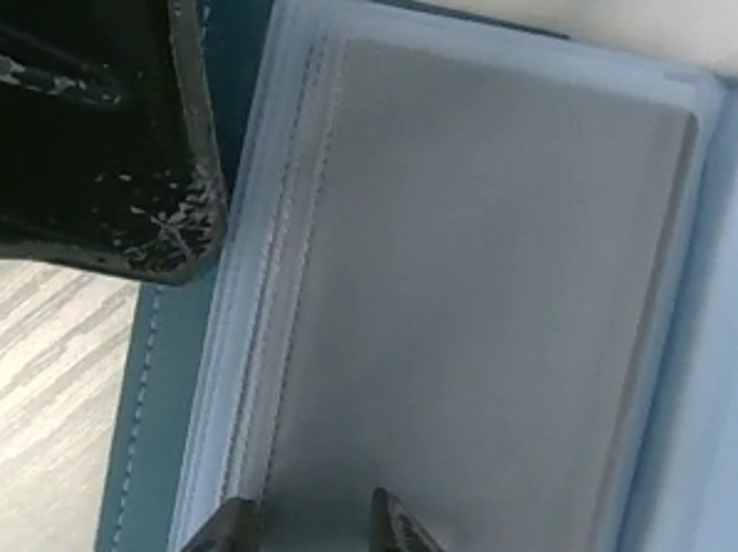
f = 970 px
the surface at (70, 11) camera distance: 0.10 metres
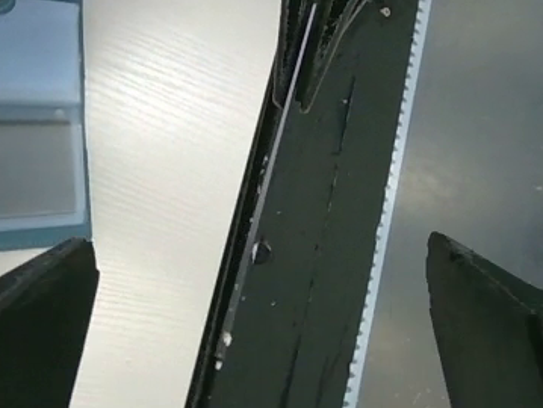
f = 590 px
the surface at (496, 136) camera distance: 0.57 metres
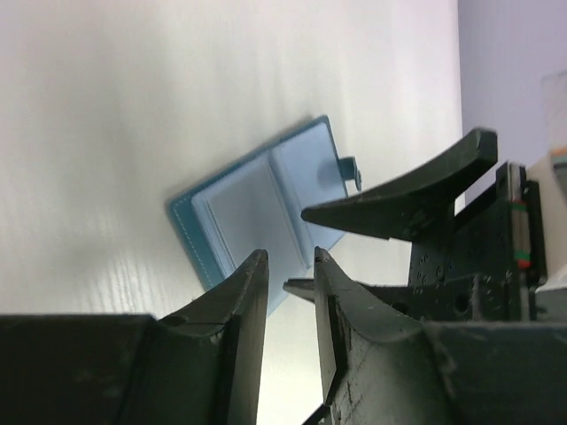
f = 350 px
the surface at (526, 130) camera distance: 0.64 metres
